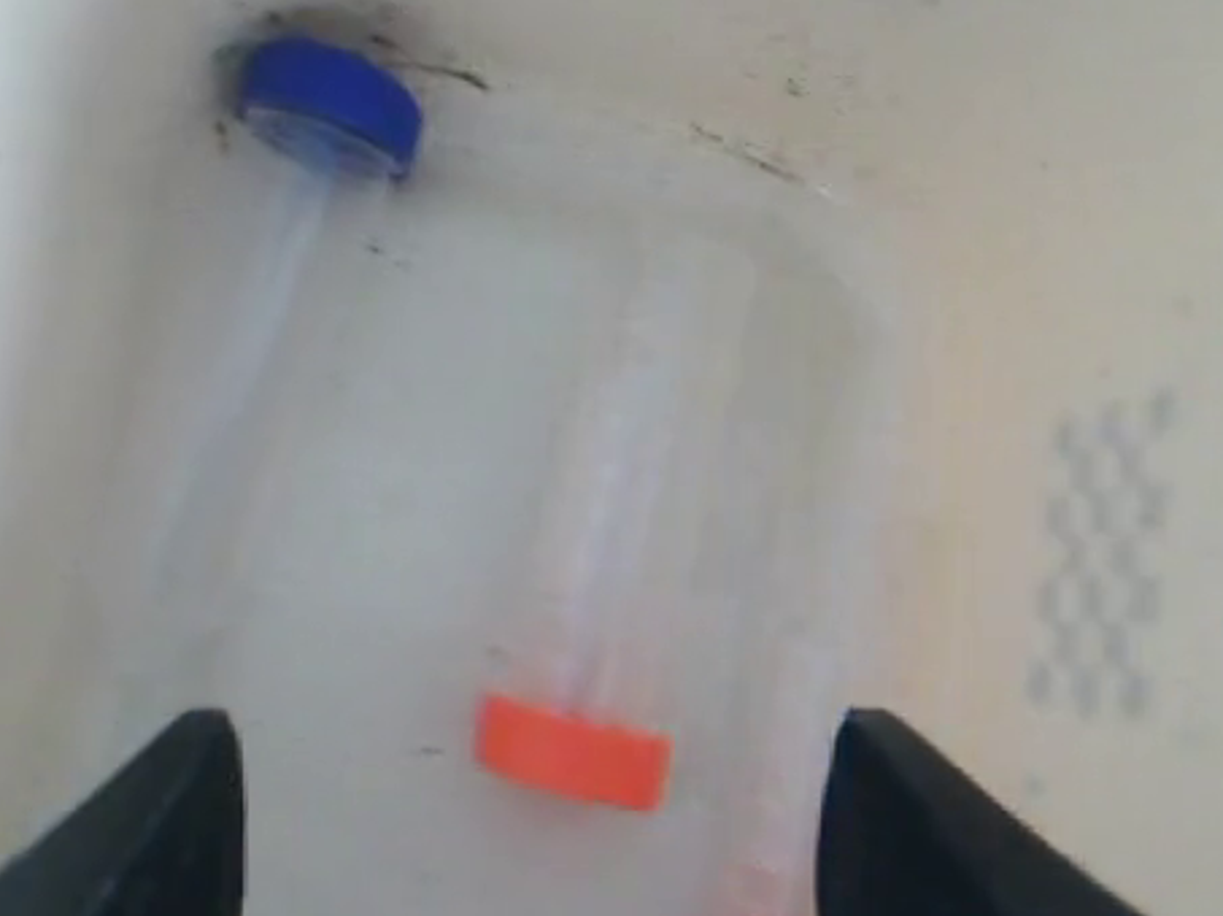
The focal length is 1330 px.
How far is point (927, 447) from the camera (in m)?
0.256
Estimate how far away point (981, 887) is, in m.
0.088
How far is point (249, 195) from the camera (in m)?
0.260
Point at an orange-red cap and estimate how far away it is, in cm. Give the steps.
Pixel: (546, 749)
Opposite edges: (479, 731), (665, 779)
Size in the image = √((665 − 479)² + (779 − 731)²) = 192 px
Actual size ≈ 3.6 cm
Distance = focal length × actual size ÷ size in the image = 1330 × 3.6 ÷ 192 = 24.9 cm
